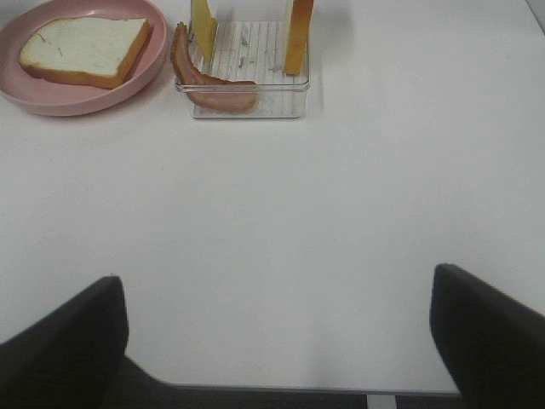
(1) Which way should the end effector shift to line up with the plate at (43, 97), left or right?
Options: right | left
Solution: left
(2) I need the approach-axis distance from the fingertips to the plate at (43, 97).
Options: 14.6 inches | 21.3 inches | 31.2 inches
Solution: 14.6 inches
